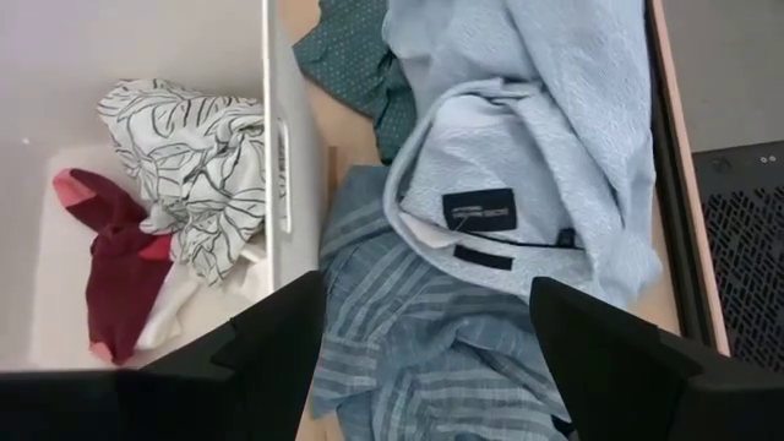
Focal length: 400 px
Q: I'd like the distance from the camera to the striped garment @ (417,343). Give it in centimeters. Format: JSON
A: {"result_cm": 34.5}
Q: As the gripper's camera sees it, which way, up or down, to aim at the striped garment @ (417,343)? Format: JSON
A: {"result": "down"}
